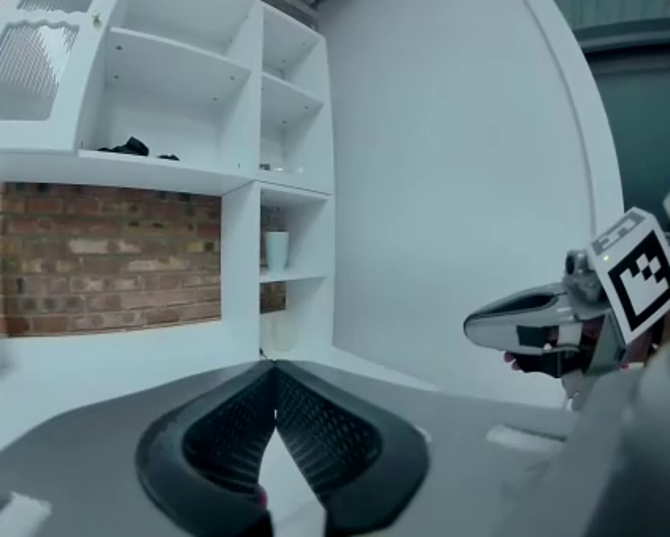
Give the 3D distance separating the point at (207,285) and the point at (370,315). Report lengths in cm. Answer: ~71.6 centimetres
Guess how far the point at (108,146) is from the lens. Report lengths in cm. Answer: 42.7 centimetres from the camera.
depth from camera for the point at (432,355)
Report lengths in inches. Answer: Somewhere near 36.7 inches.
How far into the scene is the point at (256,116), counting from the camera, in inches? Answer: About 21.2 inches.
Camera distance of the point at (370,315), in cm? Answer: 110.5 centimetres, roughly.
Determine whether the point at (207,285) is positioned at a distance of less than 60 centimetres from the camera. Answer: No.
